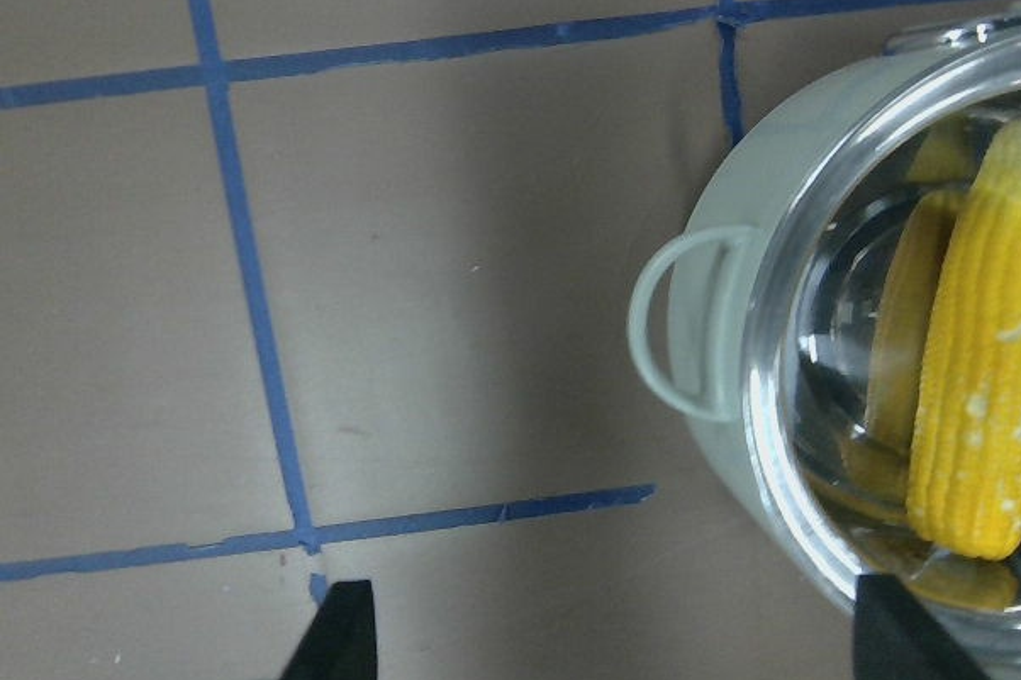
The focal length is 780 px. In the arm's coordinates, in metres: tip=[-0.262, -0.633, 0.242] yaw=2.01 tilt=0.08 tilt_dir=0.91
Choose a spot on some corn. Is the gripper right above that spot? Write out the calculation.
Corn: at (989, 351)
Spot straight below the gripper: (555, 344)
Gap right in the image: about 0.176 m
Gap up in the image: about 0.011 m
Image right, in the arm's axes = (cos(yaw), sin(yaw)) = (cos(2.01), sin(2.01)) = (-0.425, 0.905)
Image up, in the arm's axes = (-sin(yaw), cos(yaw)) = (-0.905, -0.425)
Move = gap right * image right + gap up * image up = 0.176 * (-0.425, 0.905) + 0.011 * (-0.905, -0.425) = (-0.085, 0.155) m
Target = tip + move = (-0.262, -0.633) + (-0.085, 0.155) = (-0.347, -0.478) m
Length of the move = sqrt((-0.085)^2 + 0.155^2) = 0.177 m
Lined up (within 0.02 m)? 0.177 >= 0.02, so no
